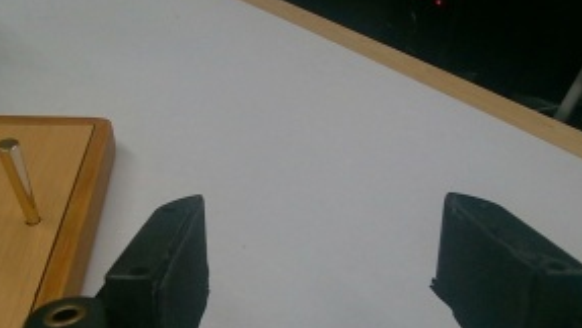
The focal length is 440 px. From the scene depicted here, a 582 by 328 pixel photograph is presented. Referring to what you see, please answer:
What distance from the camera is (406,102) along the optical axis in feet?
1.233

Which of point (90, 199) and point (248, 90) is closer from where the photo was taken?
point (90, 199)

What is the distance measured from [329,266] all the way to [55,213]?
0.443 feet

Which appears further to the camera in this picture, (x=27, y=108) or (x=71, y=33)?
(x=71, y=33)

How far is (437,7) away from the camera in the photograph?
1.625 meters

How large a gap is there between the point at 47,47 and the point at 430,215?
13.19 inches

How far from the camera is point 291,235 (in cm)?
23.3

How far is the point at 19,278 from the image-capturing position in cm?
17.7

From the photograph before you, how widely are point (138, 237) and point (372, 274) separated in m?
0.160

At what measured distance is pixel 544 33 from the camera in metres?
1.525

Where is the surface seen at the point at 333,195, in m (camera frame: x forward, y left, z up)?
(0.265, -0.026, -0.019)

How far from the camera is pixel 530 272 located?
6.9 cm

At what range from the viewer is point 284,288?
0.672 ft

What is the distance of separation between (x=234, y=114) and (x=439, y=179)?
0.493ft

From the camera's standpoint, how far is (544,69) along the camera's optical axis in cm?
158.2

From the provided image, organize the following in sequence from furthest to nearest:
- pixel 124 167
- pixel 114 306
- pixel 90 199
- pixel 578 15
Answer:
pixel 578 15 > pixel 124 167 > pixel 90 199 > pixel 114 306

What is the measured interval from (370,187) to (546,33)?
155.6cm

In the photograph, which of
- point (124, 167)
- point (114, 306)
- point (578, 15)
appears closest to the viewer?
point (114, 306)

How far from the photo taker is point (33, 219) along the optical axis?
0.198 m

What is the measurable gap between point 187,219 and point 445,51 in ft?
5.796

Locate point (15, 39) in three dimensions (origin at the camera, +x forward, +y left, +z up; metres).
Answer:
(0.380, 0.236, 0.106)

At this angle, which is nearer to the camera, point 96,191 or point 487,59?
point 96,191

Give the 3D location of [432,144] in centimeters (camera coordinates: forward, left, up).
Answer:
(32.6, -10.4, 1.4)
